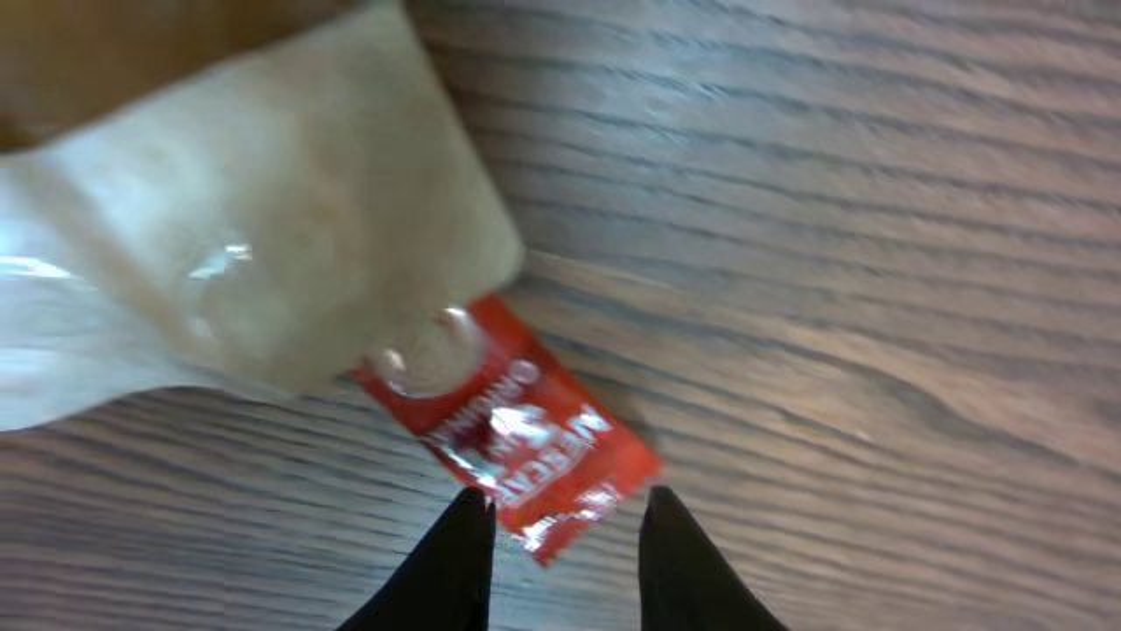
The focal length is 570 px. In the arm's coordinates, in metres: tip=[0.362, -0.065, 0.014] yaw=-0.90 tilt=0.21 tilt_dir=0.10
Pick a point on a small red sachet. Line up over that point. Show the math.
Small red sachet: at (517, 430)
Spot straight below the gripper: (547, 467)
Error right in the image ~ -0.006 m
Error up in the image ~ 0.009 m
Image right, in the arm's axes = (cos(yaw), sin(yaw)) = (cos(-0.90), sin(-0.90)) = (0.622, -0.783)
Image up, in the arm's axes = (-sin(yaw), cos(yaw)) = (0.783, 0.622)
Move = error right * image right + error up * image up = -0.006 * (0.622, -0.783) + 0.009 * (0.783, 0.622) = (0.003, 0.010) m
Target = tip + move = (0.362, -0.065) + (0.003, 0.010) = (0.365, -0.055) m
Length of the move = sqrt(0.003**2 + 0.010**2) = 0.010 m
Already lined up (within 0.02 m)? 0.010 < 0.02, so yes
